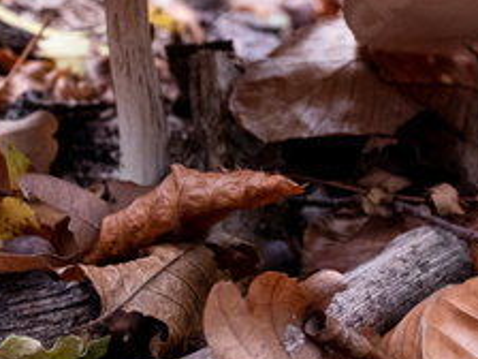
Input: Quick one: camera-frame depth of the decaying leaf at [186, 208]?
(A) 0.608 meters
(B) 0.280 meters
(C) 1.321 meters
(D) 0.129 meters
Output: B
